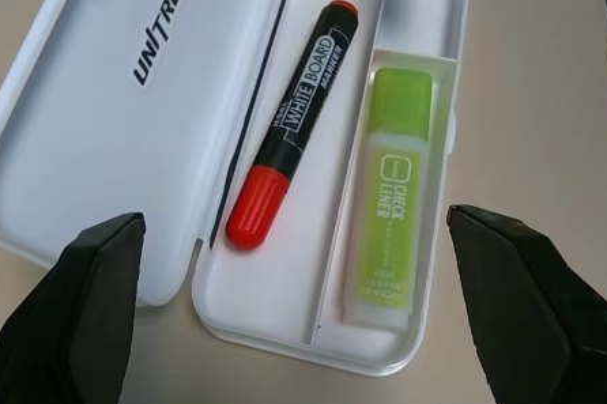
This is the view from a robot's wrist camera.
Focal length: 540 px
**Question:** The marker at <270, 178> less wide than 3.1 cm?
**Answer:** yep

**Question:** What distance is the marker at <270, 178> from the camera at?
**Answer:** 0.21 m

